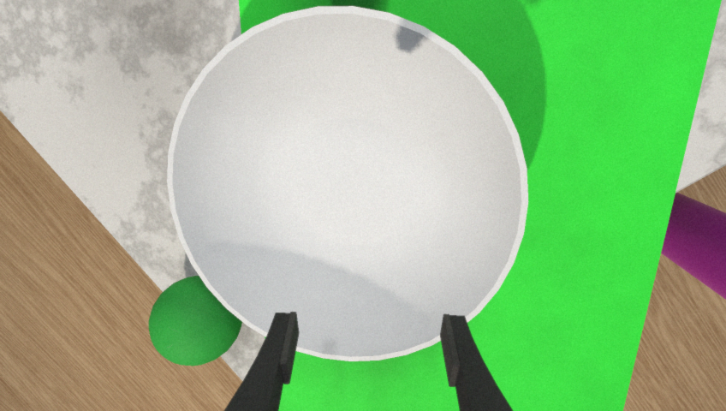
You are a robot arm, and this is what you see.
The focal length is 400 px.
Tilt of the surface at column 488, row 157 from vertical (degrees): 34
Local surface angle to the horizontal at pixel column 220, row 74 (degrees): 64
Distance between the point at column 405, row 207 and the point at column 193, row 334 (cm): 15
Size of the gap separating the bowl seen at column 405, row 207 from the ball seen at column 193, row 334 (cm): 2
